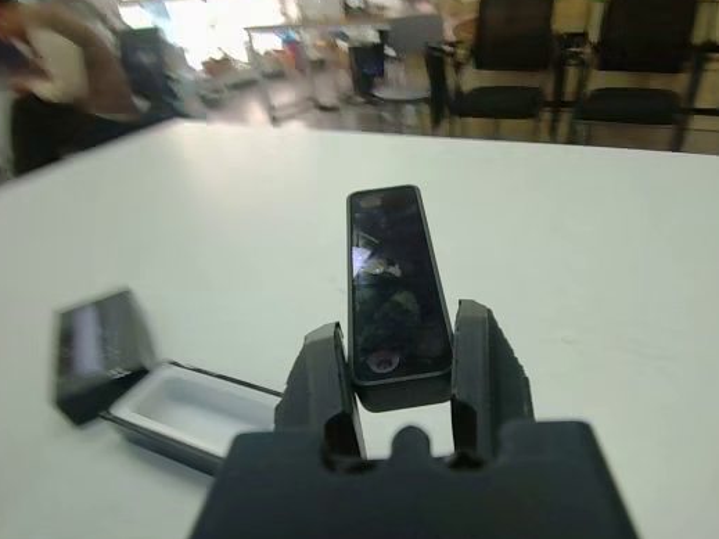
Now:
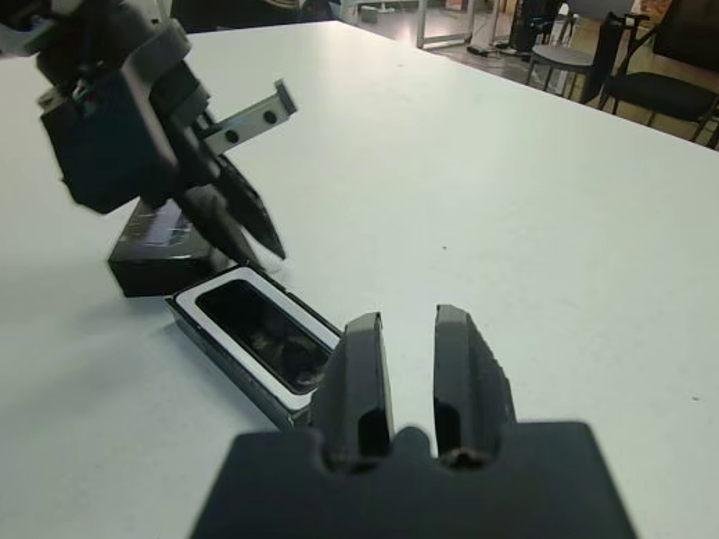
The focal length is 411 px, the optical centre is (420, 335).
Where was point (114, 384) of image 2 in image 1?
[79, 508]
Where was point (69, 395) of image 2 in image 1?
[41, 532]
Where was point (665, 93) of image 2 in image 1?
[499, 100]
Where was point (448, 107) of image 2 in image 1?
[309, 172]
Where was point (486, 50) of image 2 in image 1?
[336, 105]
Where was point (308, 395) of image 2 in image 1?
hidden
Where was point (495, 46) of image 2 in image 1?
[342, 99]
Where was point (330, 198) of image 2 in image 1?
[227, 283]
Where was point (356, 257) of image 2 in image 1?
[267, 324]
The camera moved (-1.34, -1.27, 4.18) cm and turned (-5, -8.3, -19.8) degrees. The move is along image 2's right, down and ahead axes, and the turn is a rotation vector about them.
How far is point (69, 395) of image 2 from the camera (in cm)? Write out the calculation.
Same point in image 1: (41, 532)
Lens distortion: too large to triangulate
Depth by eye: about 19.3 cm
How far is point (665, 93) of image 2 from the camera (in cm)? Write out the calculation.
Same point in image 1: (499, 100)
Lens distortion: small
Corrected for the turn = (499, 100) rotated by (5, 8.3, 19.8) degrees = (660, 92)
Disparity in x = 660 - 665 = -5 px, too small to triangulate
Depth by eye: about 225.0 cm
